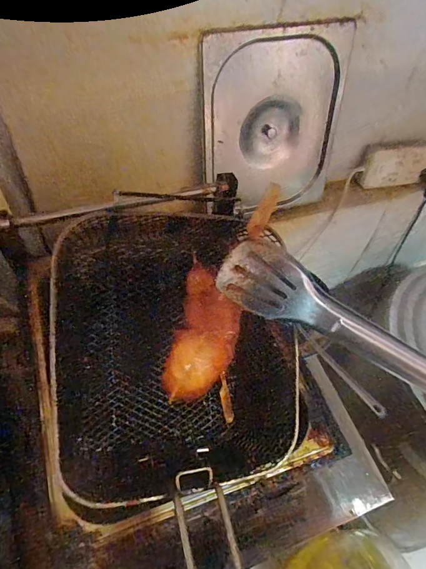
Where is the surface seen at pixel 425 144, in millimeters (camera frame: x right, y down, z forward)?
(472, -311, 851)

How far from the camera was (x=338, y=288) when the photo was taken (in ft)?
3.541

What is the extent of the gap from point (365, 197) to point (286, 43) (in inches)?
16.07

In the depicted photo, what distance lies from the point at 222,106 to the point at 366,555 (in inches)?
51.96

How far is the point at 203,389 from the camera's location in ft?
0.945

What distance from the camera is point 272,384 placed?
1.283 ft

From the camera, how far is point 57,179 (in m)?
0.651

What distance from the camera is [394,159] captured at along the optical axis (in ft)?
2.840

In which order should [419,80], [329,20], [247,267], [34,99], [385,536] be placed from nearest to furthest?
1. [247,267]
2. [34,99]
3. [329,20]
4. [419,80]
5. [385,536]

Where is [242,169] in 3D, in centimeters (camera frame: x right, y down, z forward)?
(5.7, -22.0, 73.3)

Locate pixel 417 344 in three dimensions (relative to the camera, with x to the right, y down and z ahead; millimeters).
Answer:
(404, 119, 755)

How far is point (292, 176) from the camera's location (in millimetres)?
782

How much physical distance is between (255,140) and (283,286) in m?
0.537

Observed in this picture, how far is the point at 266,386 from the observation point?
0.393 m

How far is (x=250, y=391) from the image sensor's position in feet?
1.299

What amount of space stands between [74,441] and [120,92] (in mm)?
536

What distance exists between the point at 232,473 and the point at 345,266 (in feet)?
2.523

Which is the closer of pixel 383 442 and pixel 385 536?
pixel 383 442

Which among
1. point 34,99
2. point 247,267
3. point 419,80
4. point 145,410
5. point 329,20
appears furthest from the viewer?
point 419,80

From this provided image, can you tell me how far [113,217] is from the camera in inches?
15.22

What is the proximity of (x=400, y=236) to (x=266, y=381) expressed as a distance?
786mm

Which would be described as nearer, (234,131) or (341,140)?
(234,131)

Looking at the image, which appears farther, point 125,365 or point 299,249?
point 299,249
